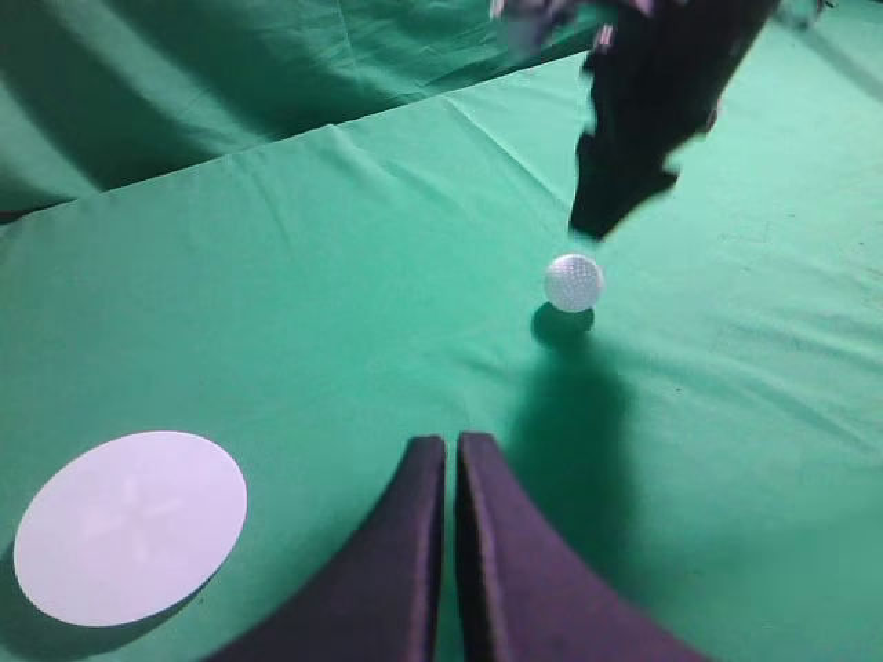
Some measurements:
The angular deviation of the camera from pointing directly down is 47 deg.
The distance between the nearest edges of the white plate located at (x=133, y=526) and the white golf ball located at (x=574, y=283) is 225mm.
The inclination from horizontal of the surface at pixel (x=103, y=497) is 7 deg.
